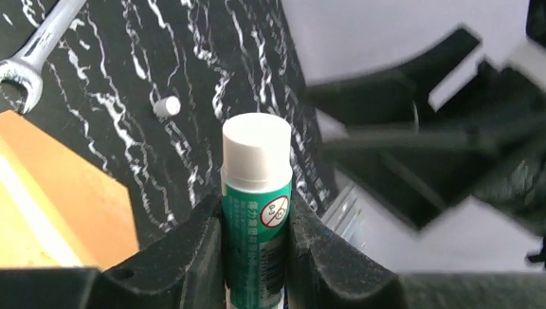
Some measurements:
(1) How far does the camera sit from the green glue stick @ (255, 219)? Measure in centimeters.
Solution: about 11.3 centimeters
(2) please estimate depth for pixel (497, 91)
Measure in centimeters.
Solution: about 24.9 centimeters
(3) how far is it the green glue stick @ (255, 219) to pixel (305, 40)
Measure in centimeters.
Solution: about 66.8 centimeters
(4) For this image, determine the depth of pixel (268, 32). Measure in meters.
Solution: about 0.659 meters
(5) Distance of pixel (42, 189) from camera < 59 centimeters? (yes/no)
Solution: yes
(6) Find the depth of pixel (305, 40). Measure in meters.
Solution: about 0.739 meters
